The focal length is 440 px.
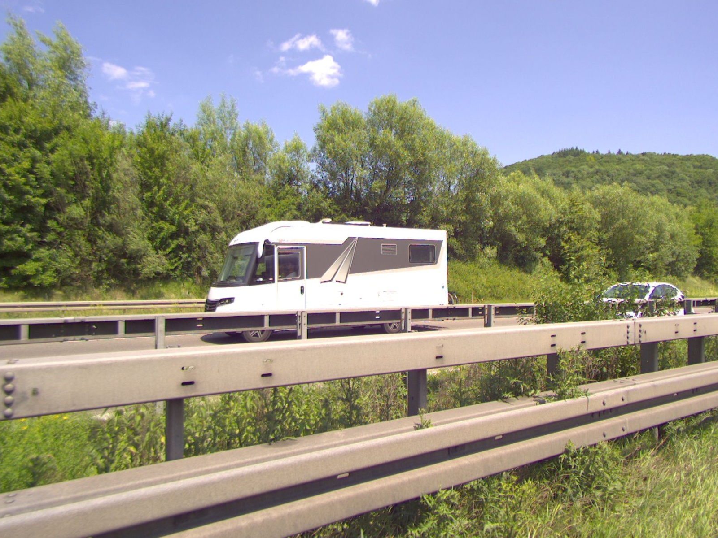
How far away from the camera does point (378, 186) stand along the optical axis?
3015 cm

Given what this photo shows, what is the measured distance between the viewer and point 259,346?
9.23 metres

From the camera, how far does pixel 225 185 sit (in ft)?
77.1

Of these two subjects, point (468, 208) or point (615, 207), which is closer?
point (468, 208)

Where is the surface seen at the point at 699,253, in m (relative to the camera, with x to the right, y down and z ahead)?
(43.19, -1.81, 56.84)

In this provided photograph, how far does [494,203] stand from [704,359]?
34083 mm

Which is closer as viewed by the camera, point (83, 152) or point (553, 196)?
point (83, 152)

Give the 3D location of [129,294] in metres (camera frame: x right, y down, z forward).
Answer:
(-10.53, 1.11, 20.10)

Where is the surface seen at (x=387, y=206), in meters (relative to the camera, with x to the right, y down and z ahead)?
(2.08, -4.50, 33.36)

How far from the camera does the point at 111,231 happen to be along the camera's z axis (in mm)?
20521

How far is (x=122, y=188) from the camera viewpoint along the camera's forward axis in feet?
73.0

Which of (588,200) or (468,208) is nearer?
(468,208)

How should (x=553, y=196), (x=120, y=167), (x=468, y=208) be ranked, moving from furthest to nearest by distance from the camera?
1. (x=553, y=196)
2. (x=468, y=208)
3. (x=120, y=167)

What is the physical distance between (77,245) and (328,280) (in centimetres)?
1529

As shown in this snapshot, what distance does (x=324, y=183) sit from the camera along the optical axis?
3050cm

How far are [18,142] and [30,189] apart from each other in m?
2.11

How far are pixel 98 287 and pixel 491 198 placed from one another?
2944 centimetres

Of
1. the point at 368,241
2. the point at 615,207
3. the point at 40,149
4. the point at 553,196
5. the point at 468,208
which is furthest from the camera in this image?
the point at 615,207

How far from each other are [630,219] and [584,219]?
7168 mm

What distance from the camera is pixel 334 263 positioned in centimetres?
1234

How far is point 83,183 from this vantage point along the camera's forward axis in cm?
2027

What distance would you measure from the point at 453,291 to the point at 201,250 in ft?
49.2

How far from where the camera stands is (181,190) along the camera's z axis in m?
23.4
